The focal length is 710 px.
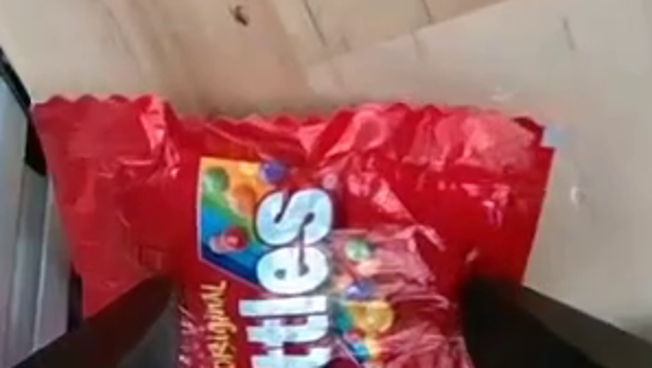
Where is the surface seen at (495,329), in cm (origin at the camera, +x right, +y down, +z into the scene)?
(2.3, 2.0, 9.9)

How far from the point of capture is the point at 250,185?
0.099m

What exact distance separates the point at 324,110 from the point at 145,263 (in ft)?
0.118

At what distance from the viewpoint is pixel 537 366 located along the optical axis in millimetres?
88

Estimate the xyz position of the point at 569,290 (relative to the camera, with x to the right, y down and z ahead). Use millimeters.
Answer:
(35, 15, 104)

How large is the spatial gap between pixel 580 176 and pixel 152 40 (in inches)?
2.51

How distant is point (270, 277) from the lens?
0.104 metres

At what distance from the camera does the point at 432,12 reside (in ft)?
0.297

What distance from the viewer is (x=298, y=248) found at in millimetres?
102

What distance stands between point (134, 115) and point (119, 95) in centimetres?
1.3

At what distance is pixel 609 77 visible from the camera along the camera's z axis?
0.088 meters

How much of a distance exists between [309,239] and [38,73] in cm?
5.5

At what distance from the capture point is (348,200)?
0.325 feet

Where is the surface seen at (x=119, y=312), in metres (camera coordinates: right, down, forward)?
(-0.026, 0.016, 0.088)

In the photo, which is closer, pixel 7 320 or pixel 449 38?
pixel 449 38

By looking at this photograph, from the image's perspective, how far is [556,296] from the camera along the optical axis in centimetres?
10.6

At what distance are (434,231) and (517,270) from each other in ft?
0.043

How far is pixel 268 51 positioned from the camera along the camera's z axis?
10.0 centimetres
